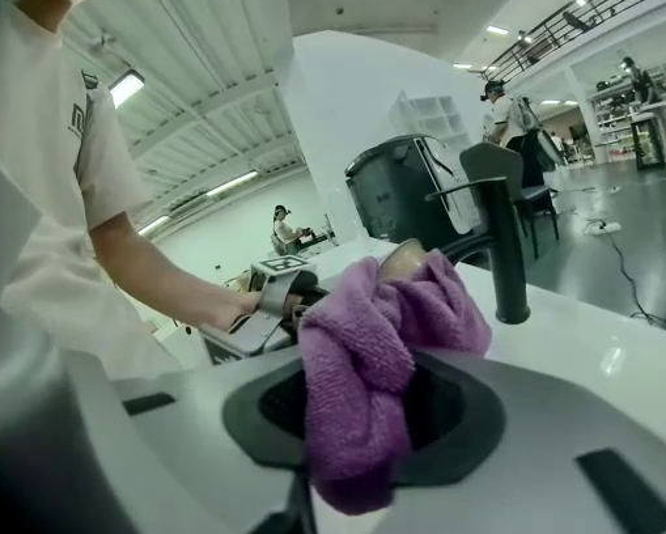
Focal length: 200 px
Question: Is it the case that the spot at pixel (501, 240) lies farther from the camera than pixel (376, 92)? Answer yes or no.
Answer: no

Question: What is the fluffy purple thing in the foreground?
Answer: It is a piece of purple cloth that looks like a towel.

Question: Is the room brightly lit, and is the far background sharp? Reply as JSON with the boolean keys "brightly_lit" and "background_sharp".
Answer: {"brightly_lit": true, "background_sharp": false}

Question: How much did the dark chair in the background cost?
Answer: Can't tell from the photo.

Question: Of pixel (283, 64) and pixel (493, 267), which is a longer way from the camera?
Answer: pixel (283, 64)

